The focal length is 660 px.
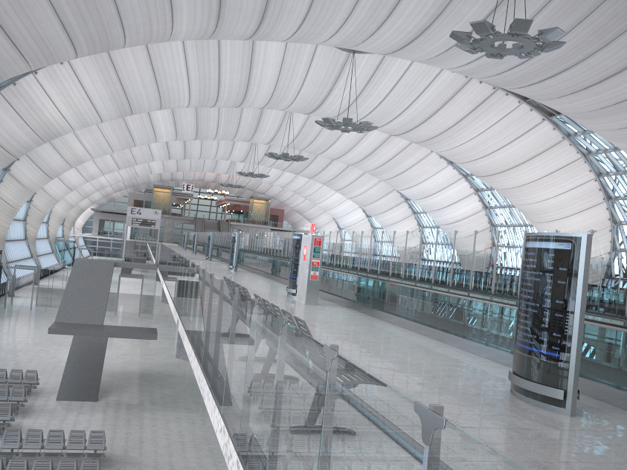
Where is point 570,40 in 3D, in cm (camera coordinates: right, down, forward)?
(1176, -888, 3005)

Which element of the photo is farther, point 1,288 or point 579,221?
point 579,221

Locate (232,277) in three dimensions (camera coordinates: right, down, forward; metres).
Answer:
(-3.22, 1.70, 26.28)

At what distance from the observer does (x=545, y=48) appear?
23.0 meters

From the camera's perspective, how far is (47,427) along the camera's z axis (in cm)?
2086

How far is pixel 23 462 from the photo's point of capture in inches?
607

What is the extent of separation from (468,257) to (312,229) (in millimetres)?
4758

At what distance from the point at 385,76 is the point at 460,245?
103ft

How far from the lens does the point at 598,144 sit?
150 feet

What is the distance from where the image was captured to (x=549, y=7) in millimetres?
28296

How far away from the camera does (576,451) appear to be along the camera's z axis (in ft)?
17.7

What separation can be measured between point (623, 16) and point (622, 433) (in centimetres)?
2701

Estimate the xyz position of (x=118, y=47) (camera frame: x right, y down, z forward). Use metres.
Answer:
(-9.01, -8.65, 30.78)

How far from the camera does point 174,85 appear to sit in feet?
145

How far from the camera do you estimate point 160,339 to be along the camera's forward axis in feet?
133

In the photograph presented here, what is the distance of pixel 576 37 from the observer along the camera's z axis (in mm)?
29803

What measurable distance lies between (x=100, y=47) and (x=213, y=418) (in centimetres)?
2686

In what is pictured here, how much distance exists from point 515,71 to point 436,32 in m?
5.52

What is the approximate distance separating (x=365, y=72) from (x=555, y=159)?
1631 centimetres

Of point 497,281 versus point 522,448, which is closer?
point 522,448

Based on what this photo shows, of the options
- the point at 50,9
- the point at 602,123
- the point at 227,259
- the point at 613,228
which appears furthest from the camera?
the point at 613,228

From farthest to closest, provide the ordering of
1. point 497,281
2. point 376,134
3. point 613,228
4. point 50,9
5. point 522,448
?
point 376,134, point 613,228, point 50,9, point 497,281, point 522,448

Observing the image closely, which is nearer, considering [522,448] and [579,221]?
[522,448]
